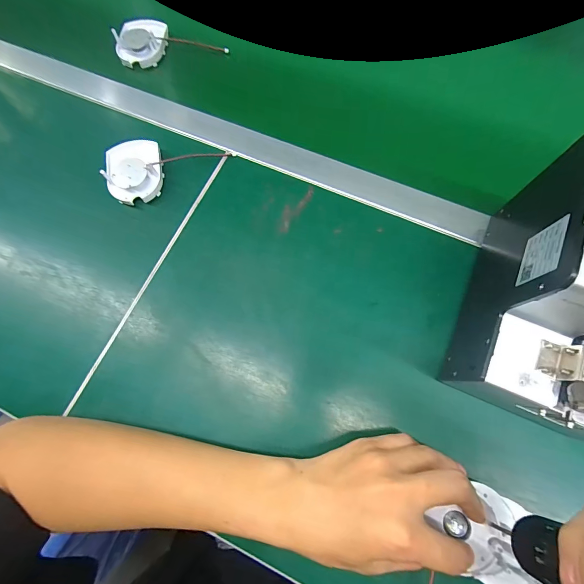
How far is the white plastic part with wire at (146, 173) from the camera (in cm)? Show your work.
Edge pixels: (130, 206), (224, 152)
Physical span: about 12.5 cm
Span in the image = sqrt((224 - 130)^2 + (206 - 152)^2) = 108 px
Focal length: about 320 px
Depth = focal length * physical span / span in the image = 320 * 12.5 / 108 = 37.0 cm
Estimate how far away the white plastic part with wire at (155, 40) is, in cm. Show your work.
Edge pixels: (124, 65), (227, 47)
Physical span: about 14.2 cm
Span in the image = sqrt((227 - 124)^2 + (65 - 47)^2) = 105 px
Depth = focal length * physical span / span in the image = 320 * 14.2 / 105 = 43.3 cm
